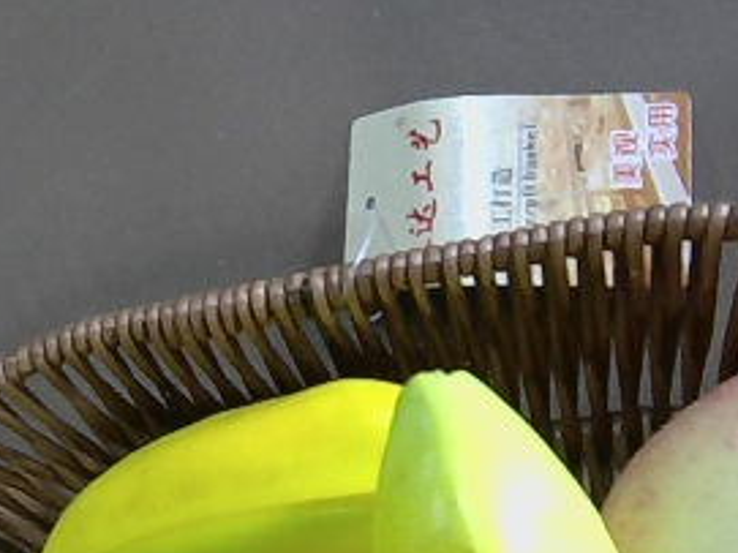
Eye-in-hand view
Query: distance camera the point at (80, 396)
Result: The camera is 25.7 cm from the point at (80, 396).
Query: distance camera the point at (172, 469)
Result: The camera is 23.4 cm from the point at (172, 469).
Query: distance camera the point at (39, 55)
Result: The camera is 31.1 cm from the point at (39, 55).
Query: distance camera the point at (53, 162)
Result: The camera is 30.7 cm from the point at (53, 162).
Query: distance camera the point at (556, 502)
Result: The camera is 17.8 cm from the point at (556, 502).
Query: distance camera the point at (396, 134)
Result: The camera is 28.0 cm from the point at (396, 134).
